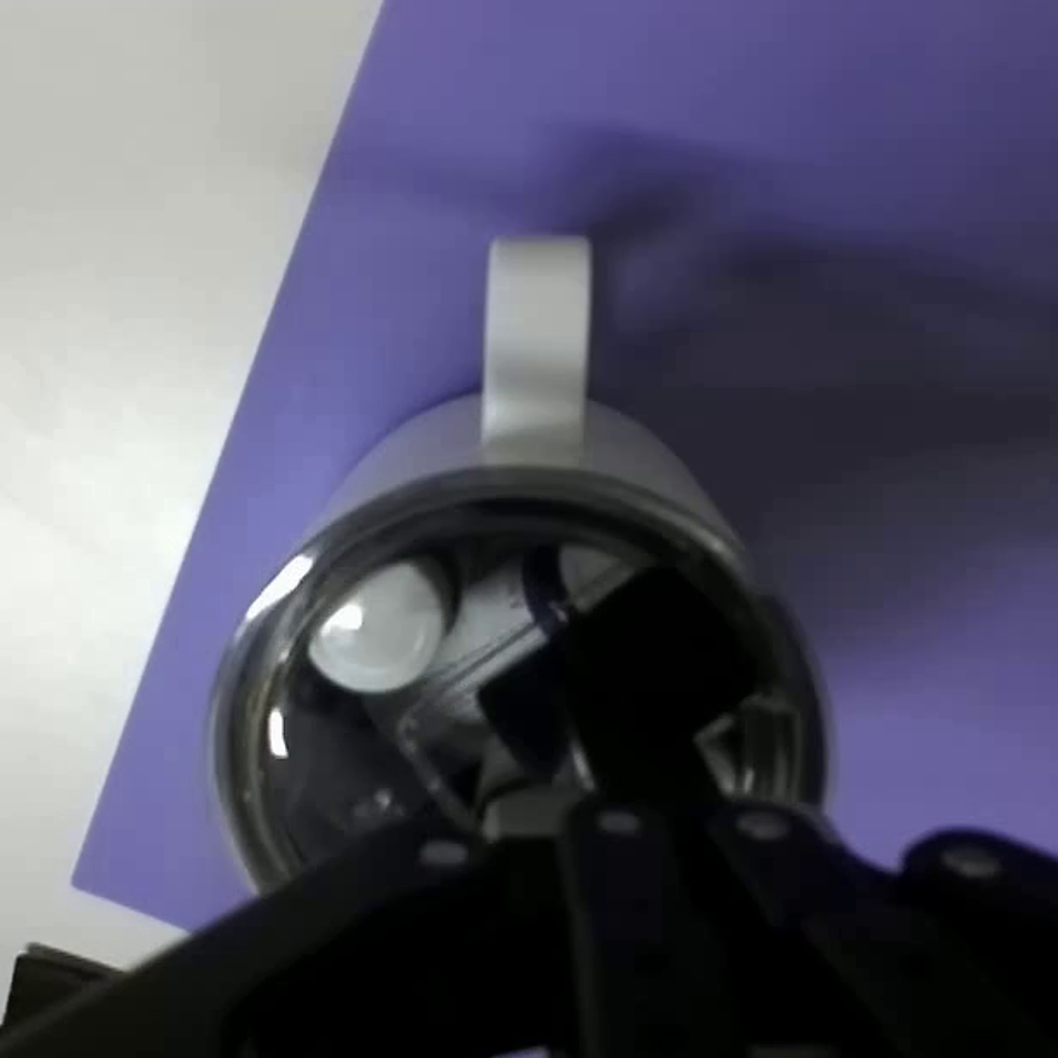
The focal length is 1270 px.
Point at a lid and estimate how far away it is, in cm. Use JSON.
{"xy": [481, 590], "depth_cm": 17.8}
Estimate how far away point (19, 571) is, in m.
0.280
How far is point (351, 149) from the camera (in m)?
0.247
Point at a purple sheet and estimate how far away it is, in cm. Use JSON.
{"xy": [1043, 325], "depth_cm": 24.5}
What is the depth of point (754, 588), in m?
0.164
